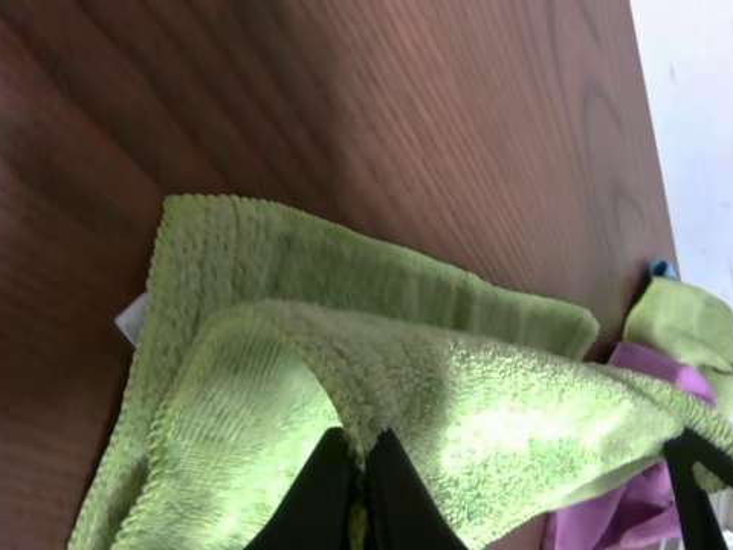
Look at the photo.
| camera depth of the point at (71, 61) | 106 mm |
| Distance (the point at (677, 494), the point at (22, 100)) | 300 mm |
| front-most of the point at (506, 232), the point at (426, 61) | The point at (426, 61) |
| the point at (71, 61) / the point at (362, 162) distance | 96 mm |
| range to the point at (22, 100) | 100 mm |
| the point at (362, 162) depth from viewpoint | 179 mm |
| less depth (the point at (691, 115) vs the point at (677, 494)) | The point at (677, 494) |
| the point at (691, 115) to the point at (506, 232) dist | 318 mm |
